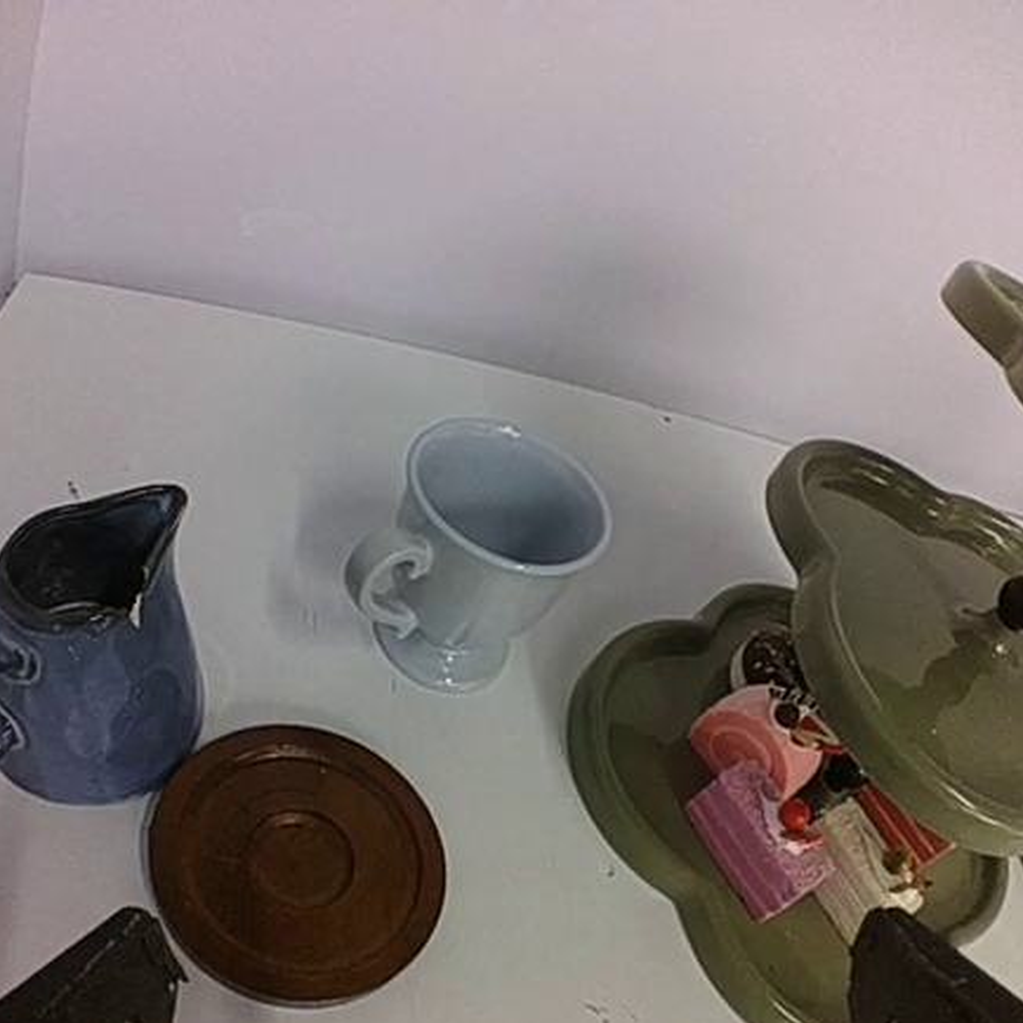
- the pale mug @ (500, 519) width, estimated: 74 millimeters
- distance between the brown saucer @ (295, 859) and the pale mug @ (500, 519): 171 millimeters
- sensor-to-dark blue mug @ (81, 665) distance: 221 millimeters
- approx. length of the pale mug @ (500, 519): 116 millimeters
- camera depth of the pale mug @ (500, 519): 359 millimeters
